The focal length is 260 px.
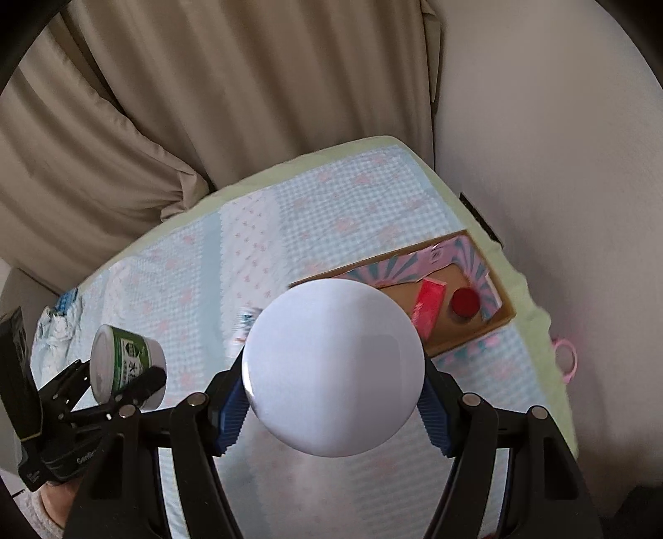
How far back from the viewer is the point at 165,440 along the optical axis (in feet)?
0.197

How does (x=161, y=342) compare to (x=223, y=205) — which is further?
(x=223, y=205)

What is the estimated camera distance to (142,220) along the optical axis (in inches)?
30.47

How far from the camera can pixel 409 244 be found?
19.27 inches

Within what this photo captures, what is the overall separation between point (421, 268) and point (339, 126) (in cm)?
58.1

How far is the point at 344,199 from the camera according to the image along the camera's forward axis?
0.586 metres

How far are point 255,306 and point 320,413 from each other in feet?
1.477

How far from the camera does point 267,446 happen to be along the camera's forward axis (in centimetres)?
36.0

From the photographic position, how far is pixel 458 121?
576 mm

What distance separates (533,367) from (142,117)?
1.088 meters

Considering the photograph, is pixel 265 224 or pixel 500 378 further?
pixel 265 224

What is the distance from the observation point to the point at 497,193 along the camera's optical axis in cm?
56.5

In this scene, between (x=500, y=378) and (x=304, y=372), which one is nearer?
(x=304, y=372)

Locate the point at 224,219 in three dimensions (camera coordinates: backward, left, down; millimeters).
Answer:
(-651, 294, -168)

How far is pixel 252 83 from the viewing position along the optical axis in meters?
0.509

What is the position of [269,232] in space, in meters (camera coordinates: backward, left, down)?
(-0.589, 0.147, -0.114)

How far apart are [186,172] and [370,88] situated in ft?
2.053

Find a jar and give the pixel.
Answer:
(334, 367)
